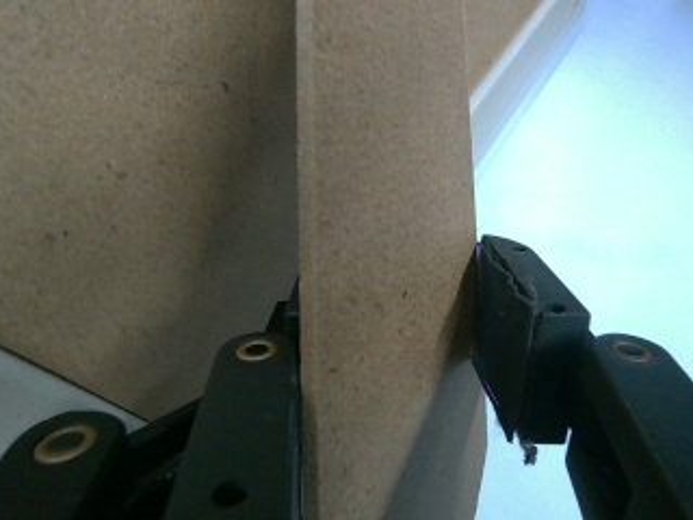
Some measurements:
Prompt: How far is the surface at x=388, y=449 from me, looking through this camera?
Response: 77 millimetres.

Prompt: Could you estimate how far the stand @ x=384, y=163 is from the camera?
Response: 82 millimetres.

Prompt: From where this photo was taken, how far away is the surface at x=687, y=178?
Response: 189 millimetres.

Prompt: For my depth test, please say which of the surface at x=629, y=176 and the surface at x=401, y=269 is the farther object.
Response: The surface at x=629, y=176.

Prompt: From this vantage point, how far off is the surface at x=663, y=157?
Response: 192 millimetres.

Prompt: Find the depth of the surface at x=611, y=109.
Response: 198 millimetres.

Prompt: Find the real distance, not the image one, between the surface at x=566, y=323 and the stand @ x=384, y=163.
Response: 40 millimetres.

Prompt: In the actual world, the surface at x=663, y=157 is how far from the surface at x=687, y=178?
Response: 13 millimetres.

